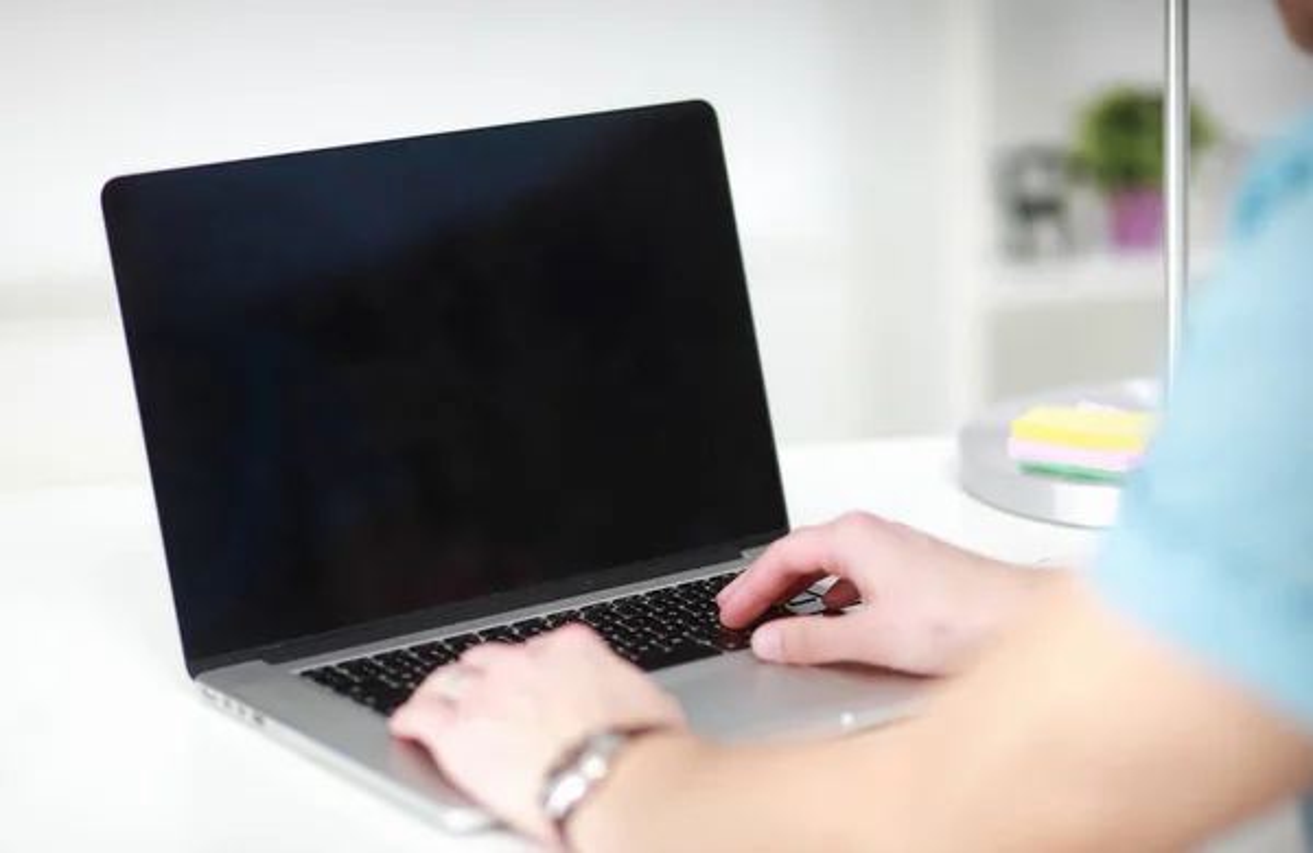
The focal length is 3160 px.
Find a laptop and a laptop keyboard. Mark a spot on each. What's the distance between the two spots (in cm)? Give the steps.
Laptop: pixel (462, 425), depth ≈ 144.9 cm
Laptop keyboard: pixel (616, 620), depth ≈ 139.9 cm
Gap across the image ≈ 11.2 cm
Depth gap = 144.9 - 139.9 = 5.0 cm
Distance = √(gap across the image² + depth gap²) = √(11.2² + 5.0²) = 12.3 cm
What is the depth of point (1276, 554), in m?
0.946
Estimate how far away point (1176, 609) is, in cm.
95.9
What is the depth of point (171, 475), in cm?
136.6
